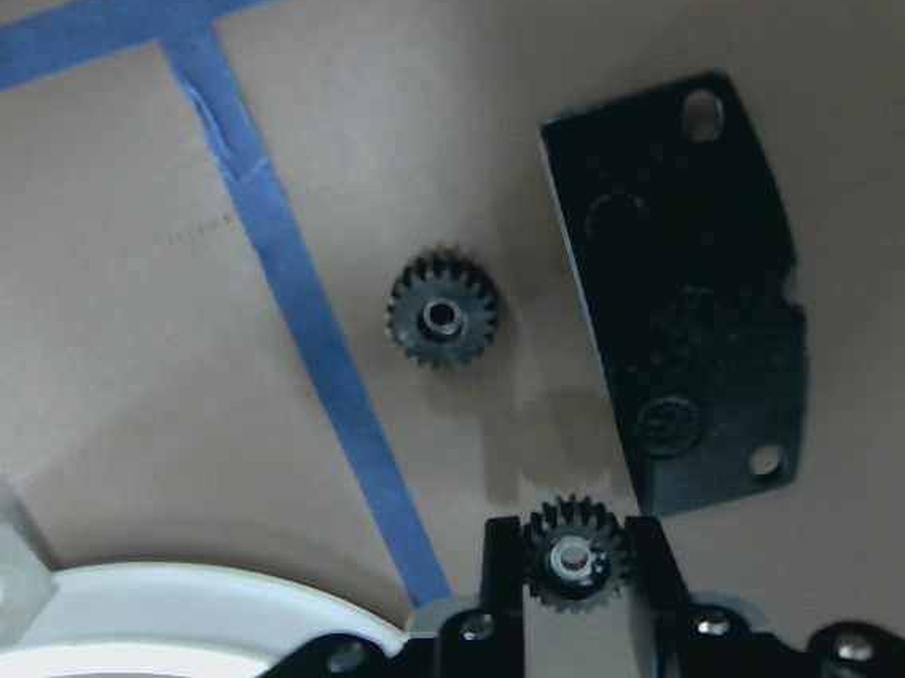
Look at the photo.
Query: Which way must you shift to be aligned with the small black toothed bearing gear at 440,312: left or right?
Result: left
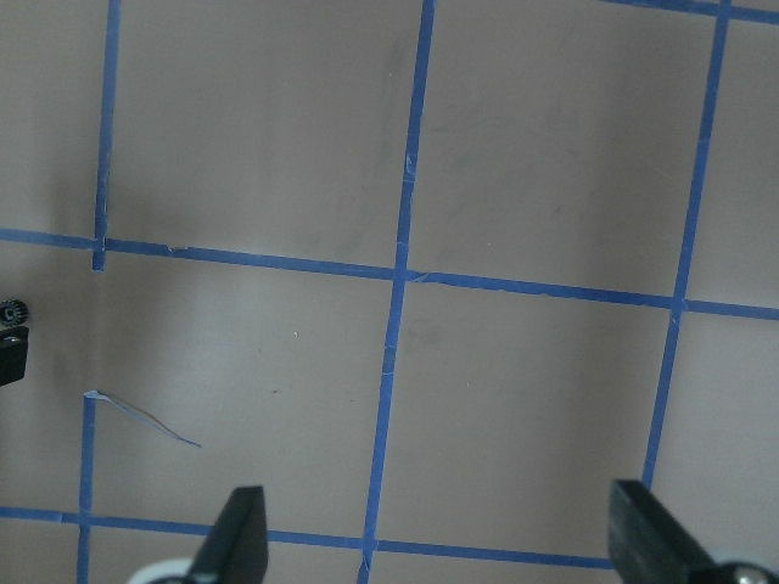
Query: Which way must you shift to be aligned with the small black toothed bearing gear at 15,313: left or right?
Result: left
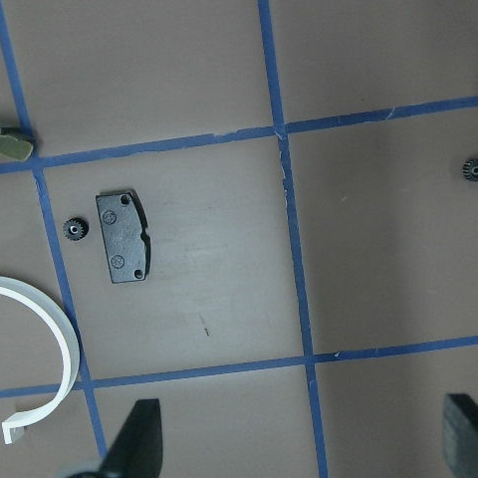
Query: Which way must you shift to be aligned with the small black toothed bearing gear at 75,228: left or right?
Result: left
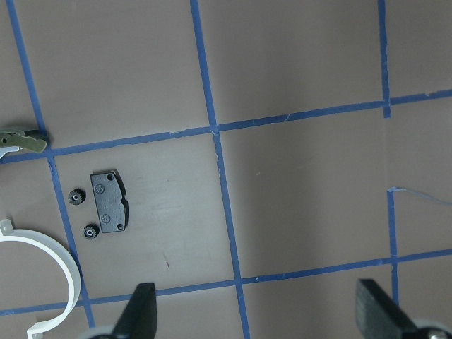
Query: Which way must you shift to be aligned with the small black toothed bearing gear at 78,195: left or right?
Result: left
